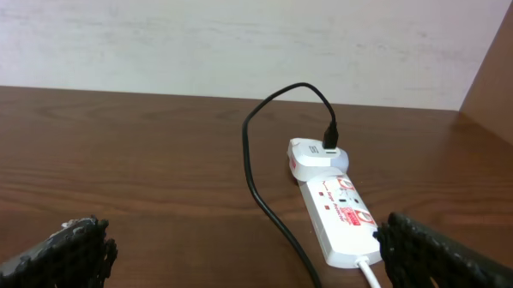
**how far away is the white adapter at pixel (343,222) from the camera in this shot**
0.293 m

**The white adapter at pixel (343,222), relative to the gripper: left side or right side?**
right

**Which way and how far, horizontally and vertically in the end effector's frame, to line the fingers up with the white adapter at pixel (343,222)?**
right by 0.112 m and down by 0.129 m

